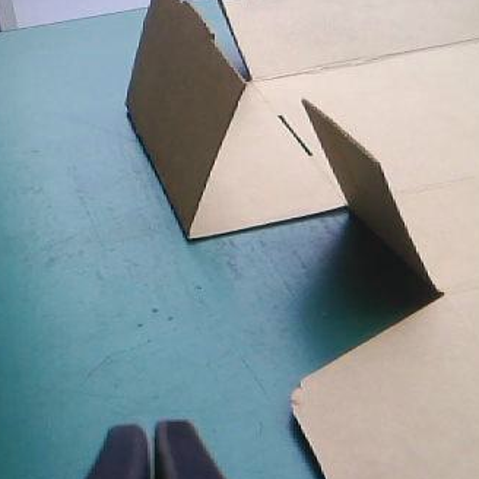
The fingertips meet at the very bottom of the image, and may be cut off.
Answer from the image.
Q: Compute the lateral displacement of the box at (469, 381) from the center of the fingertips. Reply in plain English.
A: About 0.157 m right, I think.
Q: Moving forward 0.4 m along where it's aimed, does the hand stay short of the box at (469, 381)? Write 1 for yes and 0 for no.
A: 0
